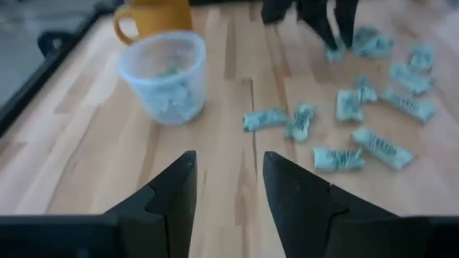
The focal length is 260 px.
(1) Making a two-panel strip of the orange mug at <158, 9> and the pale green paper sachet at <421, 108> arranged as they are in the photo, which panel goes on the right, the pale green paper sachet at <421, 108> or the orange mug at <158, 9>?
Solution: the pale green paper sachet
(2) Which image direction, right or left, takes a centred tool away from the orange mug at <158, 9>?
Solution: right
